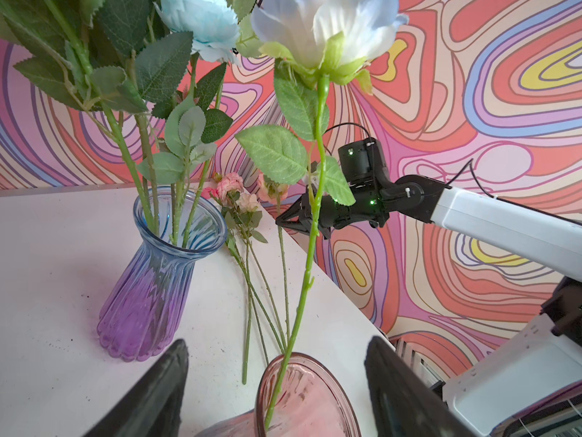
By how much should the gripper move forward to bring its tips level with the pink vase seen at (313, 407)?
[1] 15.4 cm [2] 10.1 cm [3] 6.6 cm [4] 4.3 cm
3
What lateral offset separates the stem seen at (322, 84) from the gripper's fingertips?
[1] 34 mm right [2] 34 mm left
1
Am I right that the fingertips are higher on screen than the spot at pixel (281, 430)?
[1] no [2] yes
2
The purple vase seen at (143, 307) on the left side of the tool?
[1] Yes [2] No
1
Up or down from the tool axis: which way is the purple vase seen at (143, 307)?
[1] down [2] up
1
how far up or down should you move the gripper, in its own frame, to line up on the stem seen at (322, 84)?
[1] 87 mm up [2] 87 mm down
1
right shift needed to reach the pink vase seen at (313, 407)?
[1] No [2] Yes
2
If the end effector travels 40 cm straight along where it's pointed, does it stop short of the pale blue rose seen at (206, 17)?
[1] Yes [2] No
2
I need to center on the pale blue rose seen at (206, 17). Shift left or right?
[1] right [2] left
2
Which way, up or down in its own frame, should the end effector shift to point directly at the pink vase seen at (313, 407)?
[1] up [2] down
2
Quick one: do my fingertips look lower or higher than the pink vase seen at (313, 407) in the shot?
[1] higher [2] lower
1
